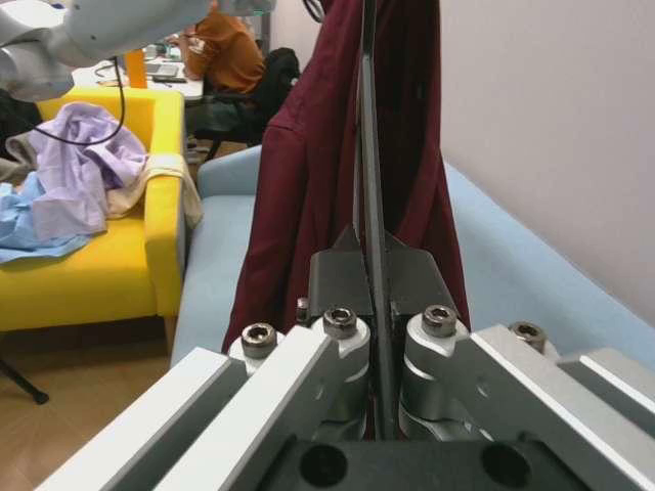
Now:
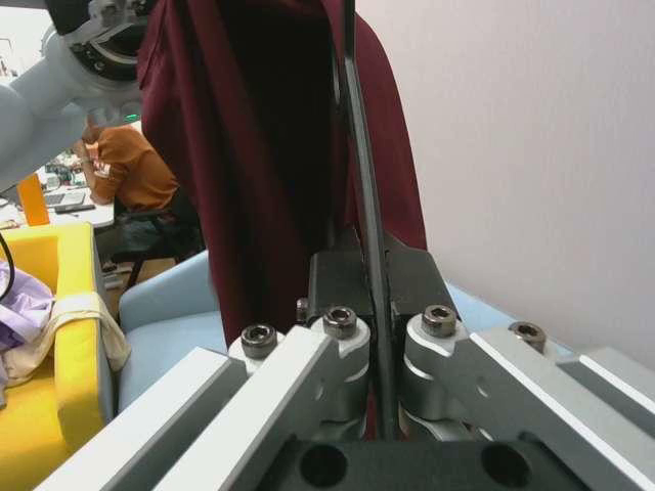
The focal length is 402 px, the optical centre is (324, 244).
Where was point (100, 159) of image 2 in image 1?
[196, 34]
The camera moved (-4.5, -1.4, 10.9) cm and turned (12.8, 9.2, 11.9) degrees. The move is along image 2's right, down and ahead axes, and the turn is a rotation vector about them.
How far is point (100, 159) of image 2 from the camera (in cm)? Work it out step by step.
In image 1: (196, 34)
Lens distortion: small
With the camera's turn undone = (196, 34) rotated by (-12.8, -9.2, -11.9) degrees = (102, 163)
Parallax in y = 163 - 159 = 4 px, too small to triangulate
Depth ≈ 158.1 cm
